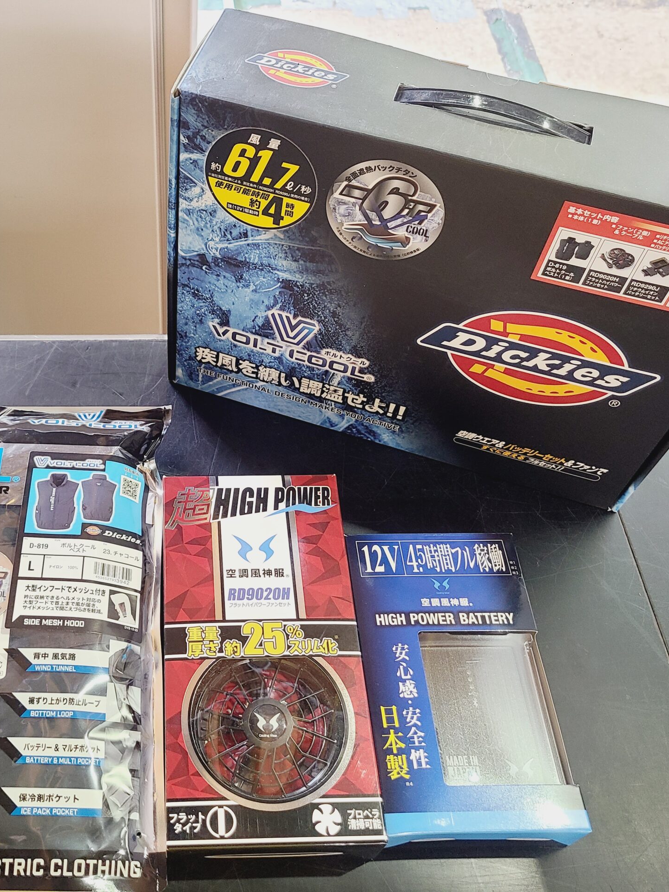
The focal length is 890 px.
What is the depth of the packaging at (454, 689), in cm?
62.1
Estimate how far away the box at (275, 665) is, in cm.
62.6
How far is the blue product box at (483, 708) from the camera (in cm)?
62.1
